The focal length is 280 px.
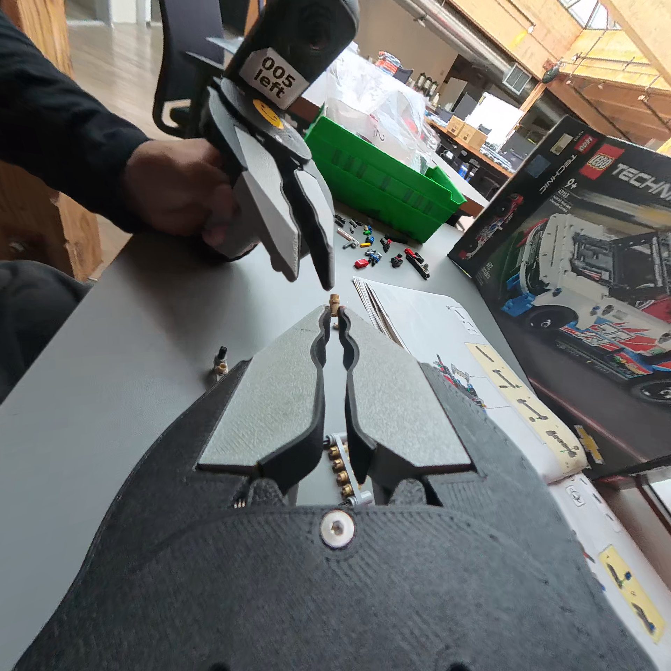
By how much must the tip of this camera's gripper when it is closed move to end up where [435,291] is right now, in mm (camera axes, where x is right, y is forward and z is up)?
(159, 292, 55)

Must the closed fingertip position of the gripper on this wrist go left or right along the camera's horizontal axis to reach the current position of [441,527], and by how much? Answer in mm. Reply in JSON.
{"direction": "right", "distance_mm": 19}

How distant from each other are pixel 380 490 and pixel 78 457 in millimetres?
165

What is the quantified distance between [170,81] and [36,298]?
3.956ft

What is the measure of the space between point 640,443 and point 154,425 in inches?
16.37

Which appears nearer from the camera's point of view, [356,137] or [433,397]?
[433,397]

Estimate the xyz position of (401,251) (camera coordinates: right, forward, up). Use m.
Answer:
(0.113, 0.487, 0.145)

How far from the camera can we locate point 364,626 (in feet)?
0.130

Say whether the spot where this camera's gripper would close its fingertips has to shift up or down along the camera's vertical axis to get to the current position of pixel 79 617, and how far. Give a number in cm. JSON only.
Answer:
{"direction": "down", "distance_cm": 5.7}

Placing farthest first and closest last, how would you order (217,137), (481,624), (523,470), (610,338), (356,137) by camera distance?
1. (356,137)
2. (610,338)
3. (217,137)
4. (523,470)
5. (481,624)

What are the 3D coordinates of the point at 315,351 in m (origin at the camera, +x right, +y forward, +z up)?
(-0.007, 0.102, -0.006)

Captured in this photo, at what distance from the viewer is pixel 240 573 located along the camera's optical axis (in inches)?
1.75

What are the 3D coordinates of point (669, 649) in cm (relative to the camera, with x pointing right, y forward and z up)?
(24.4, 20.6, -23.0)

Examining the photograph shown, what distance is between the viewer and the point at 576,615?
41mm

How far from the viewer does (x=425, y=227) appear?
536 mm

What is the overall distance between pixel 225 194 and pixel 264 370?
0.148 meters

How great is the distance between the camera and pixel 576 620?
0.040 metres

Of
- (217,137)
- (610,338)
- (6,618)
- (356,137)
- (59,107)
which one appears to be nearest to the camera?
(6,618)

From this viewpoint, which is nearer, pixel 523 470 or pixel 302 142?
pixel 523 470

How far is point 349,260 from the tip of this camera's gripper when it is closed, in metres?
0.249

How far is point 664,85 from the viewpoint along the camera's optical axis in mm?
4431

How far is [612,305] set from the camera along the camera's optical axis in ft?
1.093

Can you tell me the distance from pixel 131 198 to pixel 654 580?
0.552 m

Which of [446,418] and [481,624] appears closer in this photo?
[481,624]

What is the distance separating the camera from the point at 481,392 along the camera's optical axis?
310mm

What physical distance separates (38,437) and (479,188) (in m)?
3.702

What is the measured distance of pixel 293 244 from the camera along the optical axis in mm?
150
